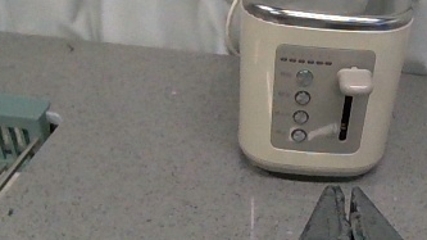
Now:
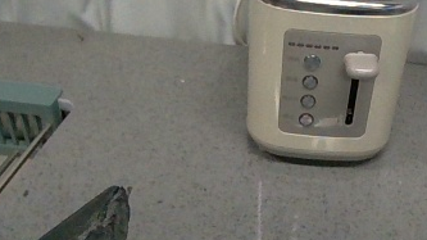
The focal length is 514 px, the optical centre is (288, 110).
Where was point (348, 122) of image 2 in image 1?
[341, 138]
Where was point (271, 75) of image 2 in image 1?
[262, 90]
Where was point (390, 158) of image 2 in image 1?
[385, 173]
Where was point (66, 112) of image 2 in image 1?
[54, 125]
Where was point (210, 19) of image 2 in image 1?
[203, 29]
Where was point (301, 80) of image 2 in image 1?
[294, 95]
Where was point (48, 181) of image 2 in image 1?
[34, 199]
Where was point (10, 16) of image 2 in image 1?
out of view
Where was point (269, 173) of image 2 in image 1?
[262, 190]
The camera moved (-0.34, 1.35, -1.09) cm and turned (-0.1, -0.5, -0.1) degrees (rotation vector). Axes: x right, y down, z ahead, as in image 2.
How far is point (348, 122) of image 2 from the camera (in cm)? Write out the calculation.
Same point in image 1: (341, 138)
Lens distortion: small
Without the rotation = (341, 138) rotated by (0.1, 0.5, 0.1) degrees = (345, 137)
Shift in y = 137 - 122 = 15 px
Pixels from centre = 137 - 110 = 27 px
Depth = (focal length * move down - pixels from centre * move ahead) / shift = (514 * 1.35 - 27 * (-1.09)) / 15 = (693.9 - (-29.43)) / 15 = 723.33 / 15 = 48.2 cm
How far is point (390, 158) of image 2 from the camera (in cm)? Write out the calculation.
Same point in image 1: (385, 173)
Lens distortion: small
Without the rotation = (385, 173) rotated by (0.1, 0.5, 0.1) degrees = (390, 172)
Shift in y = 172 - 158 = 14 px
Pixels from centre = 172 - 110 = 62 px
Depth = (focal length * move down - pixels from centre * move ahead) / shift = (514 * 1.35 - 62 * (-1.09)) / 14 = (693.9 - (-67.58)) / 14 = 761.48 / 14 = 54.4 cm
